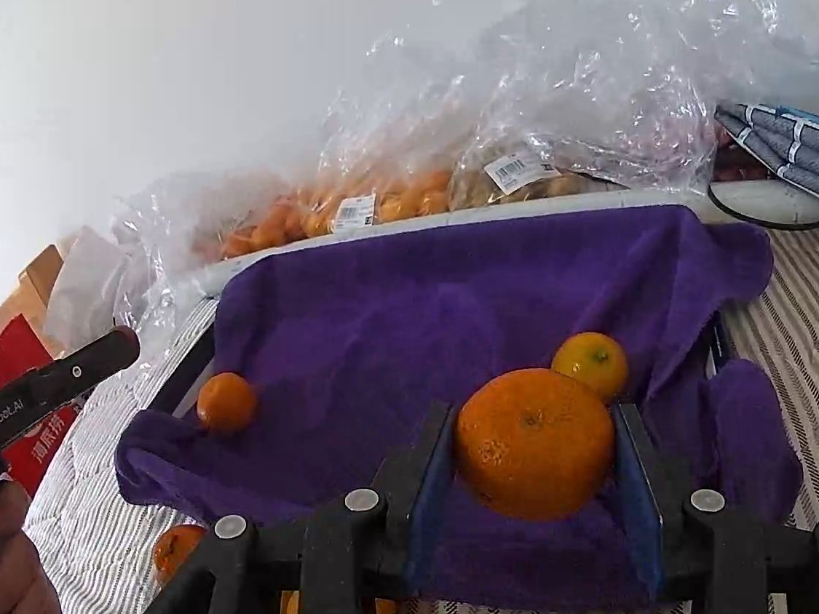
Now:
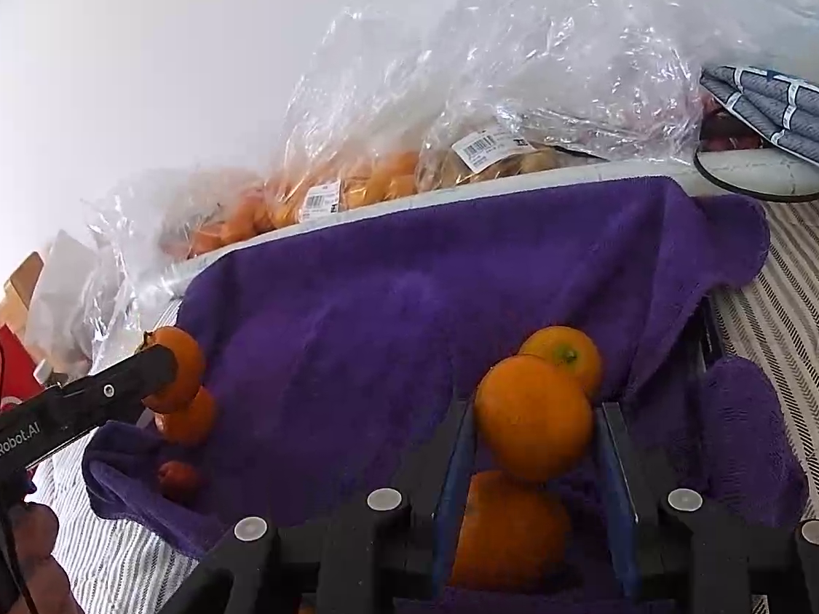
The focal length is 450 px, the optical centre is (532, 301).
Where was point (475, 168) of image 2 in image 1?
[506, 189]
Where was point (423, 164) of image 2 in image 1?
[455, 183]
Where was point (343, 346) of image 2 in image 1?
[385, 348]
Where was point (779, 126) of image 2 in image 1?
[784, 160]
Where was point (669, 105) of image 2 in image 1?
[686, 140]
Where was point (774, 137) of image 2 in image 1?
[780, 170]
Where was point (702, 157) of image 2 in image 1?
[715, 187]
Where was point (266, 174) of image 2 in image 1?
[298, 184]
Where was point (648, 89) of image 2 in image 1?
[667, 124]
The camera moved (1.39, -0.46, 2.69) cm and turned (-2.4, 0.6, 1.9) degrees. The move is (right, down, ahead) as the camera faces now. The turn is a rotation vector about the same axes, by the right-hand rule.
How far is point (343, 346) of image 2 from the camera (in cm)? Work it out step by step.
Match in image 1: (385, 348)
Lens distortion: too large to triangulate
Estimated depth ≈ 23.0 cm
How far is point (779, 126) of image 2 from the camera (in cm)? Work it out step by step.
Match in image 1: (784, 160)
Lens distortion: too large to triangulate
Estimated depth ≈ 24.1 cm
